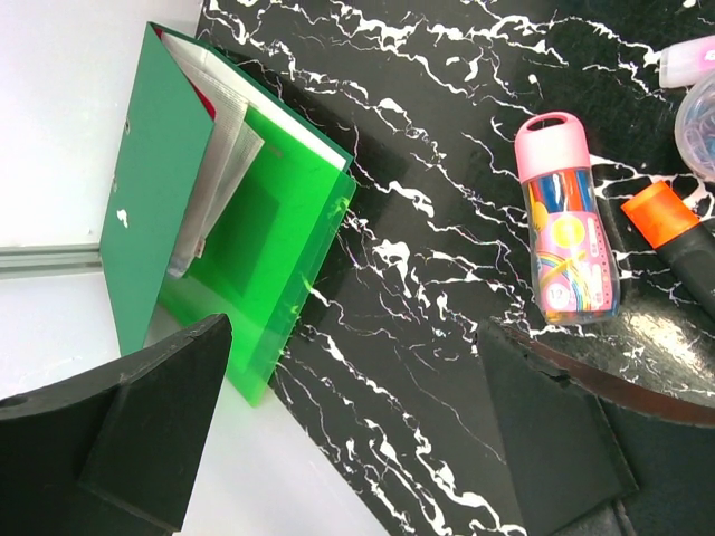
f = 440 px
Question: my fingertips and the pink cap at pixel x=554, y=147, less than 30 centimetres apart?
Answer: yes

Question: my fingertips and the orange-red cap at pixel x=656, y=211, less than 16 centimetres apart?
Answer: no

